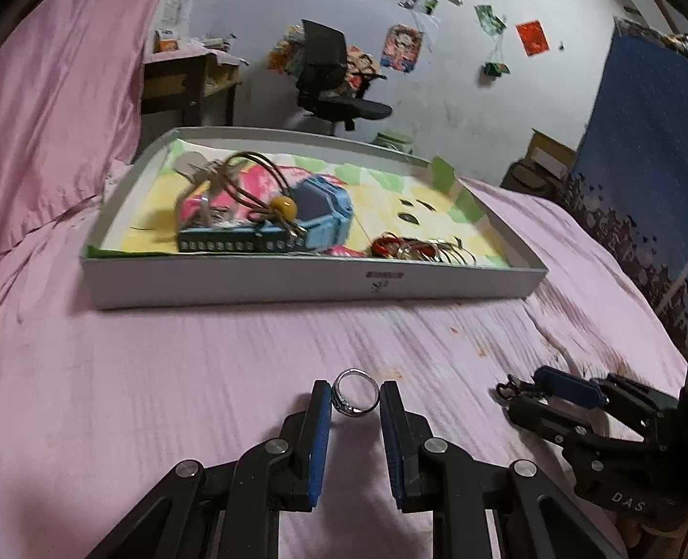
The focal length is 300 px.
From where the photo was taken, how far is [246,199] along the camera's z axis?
17.7 centimetres

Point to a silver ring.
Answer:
[357, 398]

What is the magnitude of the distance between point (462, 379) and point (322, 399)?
0.294ft

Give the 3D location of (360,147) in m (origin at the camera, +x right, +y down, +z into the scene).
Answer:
(0.021, -0.177, 0.368)

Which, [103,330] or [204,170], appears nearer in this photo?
[103,330]

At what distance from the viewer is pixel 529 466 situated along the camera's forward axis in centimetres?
5.4

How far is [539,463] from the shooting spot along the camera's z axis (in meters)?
0.110

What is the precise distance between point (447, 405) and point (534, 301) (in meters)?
0.186

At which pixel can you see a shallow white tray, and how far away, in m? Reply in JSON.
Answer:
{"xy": [311, 285], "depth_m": 0.156}

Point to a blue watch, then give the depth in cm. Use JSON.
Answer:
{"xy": [321, 210], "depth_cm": 18.2}

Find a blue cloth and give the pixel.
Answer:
[663,172]

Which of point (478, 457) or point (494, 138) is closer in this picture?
point (478, 457)

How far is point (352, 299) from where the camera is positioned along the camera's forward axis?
0.174 metres

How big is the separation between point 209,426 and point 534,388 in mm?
185

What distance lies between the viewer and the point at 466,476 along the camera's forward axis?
5.5 cm

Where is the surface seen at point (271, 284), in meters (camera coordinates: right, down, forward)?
(-0.037, 0.002, 0.148)

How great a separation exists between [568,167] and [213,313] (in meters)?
1.714

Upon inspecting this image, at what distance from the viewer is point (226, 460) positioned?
0.284ft

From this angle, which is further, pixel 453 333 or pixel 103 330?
pixel 453 333

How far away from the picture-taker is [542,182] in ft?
4.017

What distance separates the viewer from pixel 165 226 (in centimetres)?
18.5
